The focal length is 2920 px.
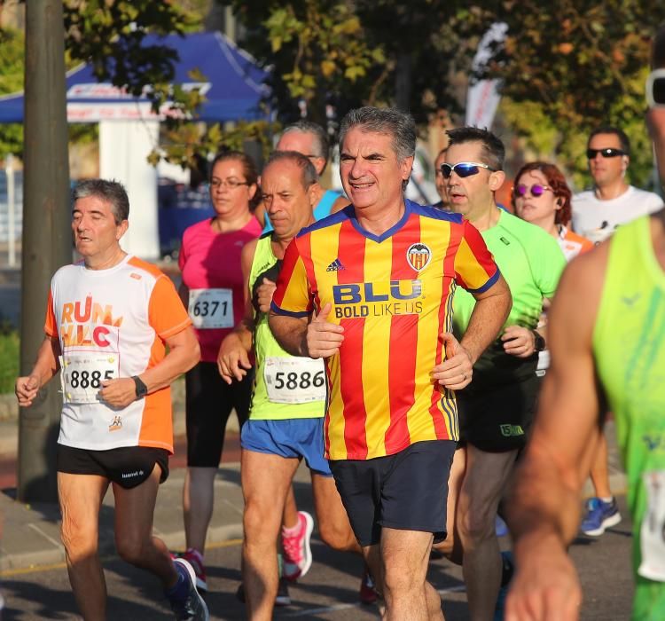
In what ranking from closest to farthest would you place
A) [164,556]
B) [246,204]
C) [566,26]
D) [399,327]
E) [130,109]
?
1. [399,327]
2. [164,556]
3. [246,204]
4. [566,26]
5. [130,109]

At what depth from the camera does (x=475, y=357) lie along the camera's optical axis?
10789 millimetres

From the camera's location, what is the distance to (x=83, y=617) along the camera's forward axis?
11.8 m

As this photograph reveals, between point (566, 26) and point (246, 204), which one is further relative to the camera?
point (566, 26)

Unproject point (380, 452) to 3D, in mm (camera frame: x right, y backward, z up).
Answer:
(172, -10383, -505)

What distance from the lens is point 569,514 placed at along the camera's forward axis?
17.4 feet

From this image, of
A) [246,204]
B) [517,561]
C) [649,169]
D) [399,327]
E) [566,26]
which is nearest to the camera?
[517,561]

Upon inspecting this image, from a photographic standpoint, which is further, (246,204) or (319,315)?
(246,204)

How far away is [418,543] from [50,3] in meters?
8.81

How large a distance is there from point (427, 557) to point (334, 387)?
2.29 ft

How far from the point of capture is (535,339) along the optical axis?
12.3 m

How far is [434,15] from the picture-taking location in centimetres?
2766

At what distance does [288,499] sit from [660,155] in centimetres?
1014

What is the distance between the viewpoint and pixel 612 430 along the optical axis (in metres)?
23.3

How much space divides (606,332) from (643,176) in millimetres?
44408

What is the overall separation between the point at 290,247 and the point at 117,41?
42.3ft

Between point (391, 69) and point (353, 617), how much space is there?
18512 mm

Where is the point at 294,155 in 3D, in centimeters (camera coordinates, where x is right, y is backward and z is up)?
(-17, -1312, 69)

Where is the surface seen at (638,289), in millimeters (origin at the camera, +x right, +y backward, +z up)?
(528, -5043, 36)

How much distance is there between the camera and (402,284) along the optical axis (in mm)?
10359

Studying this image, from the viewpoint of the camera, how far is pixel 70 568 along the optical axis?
11.8 metres

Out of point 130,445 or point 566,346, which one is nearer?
point 566,346

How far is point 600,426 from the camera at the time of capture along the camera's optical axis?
537 centimetres
